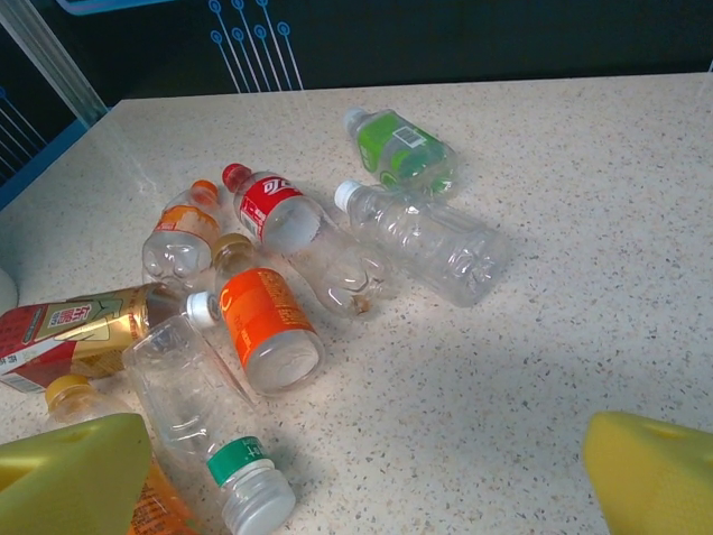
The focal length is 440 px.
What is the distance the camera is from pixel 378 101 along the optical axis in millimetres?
576

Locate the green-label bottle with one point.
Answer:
[401, 150]

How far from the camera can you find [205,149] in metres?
0.596

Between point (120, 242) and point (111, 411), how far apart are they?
24.9cm

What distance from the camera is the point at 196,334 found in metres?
0.328

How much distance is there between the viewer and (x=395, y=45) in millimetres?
560

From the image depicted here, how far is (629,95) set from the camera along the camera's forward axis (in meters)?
0.469

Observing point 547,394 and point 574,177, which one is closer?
point 547,394

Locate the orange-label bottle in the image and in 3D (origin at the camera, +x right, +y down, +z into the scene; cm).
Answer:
[267, 330], at (-6.1, 4.3, 29.9)

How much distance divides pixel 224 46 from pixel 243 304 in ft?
1.569

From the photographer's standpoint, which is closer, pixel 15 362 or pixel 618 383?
pixel 618 383

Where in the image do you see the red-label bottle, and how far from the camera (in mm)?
(278,206), 383 mm

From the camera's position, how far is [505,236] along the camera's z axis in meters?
0.385

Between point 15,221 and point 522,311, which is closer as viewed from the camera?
point 522,311

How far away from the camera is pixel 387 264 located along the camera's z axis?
343 mm

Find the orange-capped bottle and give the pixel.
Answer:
(181, 229)

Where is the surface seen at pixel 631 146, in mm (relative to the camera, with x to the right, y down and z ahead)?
(266, -117, 421)

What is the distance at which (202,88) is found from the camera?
705 millimetres

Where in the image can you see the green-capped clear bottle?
(211, 408)

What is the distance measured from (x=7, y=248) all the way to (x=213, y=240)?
1.063 feet

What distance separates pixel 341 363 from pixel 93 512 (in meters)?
0.267

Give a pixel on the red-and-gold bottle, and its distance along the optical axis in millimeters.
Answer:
(71, 330), 339 millimeters

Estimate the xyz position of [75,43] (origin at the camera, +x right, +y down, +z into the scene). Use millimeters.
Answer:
(-458, -366, 714)
